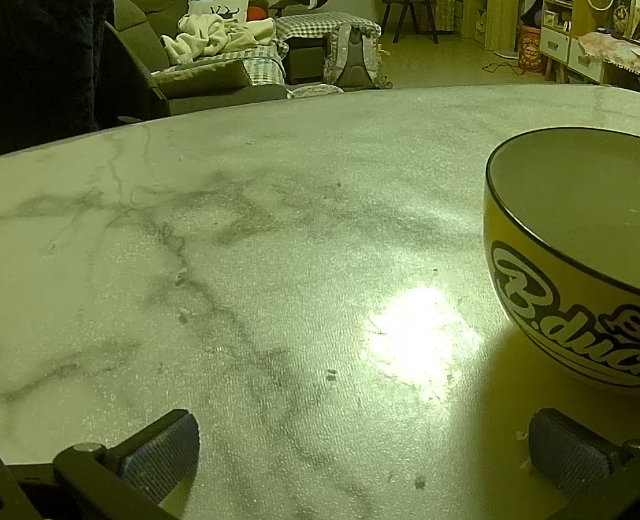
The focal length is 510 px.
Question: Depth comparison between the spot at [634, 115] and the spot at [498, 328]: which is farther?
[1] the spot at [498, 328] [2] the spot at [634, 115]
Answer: [2] the spot at [634, 115]

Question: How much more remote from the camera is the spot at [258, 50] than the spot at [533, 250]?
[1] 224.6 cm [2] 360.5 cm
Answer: [1] 224.6 cm

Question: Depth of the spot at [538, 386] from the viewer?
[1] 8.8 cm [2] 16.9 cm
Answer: [2] 16.9 cm

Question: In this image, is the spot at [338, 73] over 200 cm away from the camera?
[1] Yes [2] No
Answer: [1] Yes

